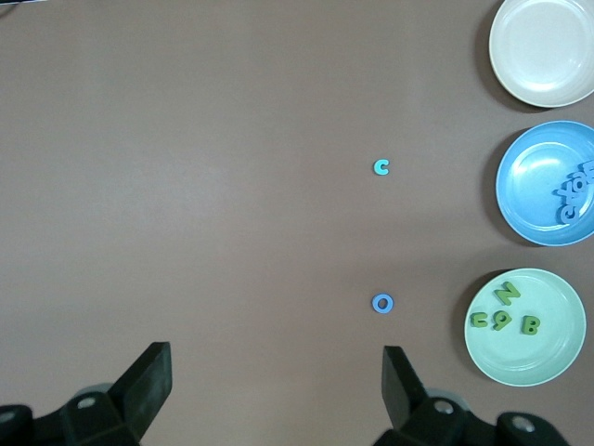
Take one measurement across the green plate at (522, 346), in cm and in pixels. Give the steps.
Actual span ≈ 19.6 cm
Edge pixels: (525, 268), (525, 386)
Span in the image = 386 − 268 = 118 px
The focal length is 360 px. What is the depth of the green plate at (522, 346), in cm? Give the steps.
Distance from the camera = focal length × actual span / span in the image = 360 × 19.6 / 118 = 59.8 cm
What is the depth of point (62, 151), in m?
0.584
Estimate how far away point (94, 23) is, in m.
0.569
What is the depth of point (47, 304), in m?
0.603
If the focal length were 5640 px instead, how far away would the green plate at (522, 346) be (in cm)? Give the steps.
Distance from the camera = focal length × actual span / span in the image = 5640 × 19.6 / 118 = 936.8 cm
